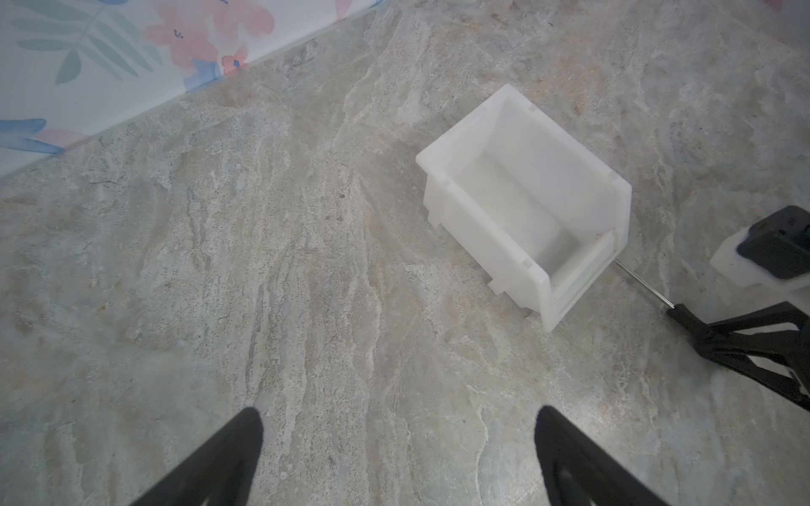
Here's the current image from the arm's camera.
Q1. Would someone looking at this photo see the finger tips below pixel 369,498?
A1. No.

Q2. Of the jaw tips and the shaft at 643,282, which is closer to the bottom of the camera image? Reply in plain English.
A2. The jaw tips are closer to the bottom edge than the shaft at 643,282.

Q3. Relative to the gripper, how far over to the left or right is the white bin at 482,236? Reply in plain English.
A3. It's 2.7 inches right.

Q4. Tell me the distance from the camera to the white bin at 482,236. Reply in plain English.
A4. It's roughly 9.5 inches from the lens.

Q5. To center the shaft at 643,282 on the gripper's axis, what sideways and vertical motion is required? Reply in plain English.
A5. The gripper should go 9.5 inches right and 2.5 inches down.

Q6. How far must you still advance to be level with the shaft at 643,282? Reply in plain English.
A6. Still 7.0 inches.

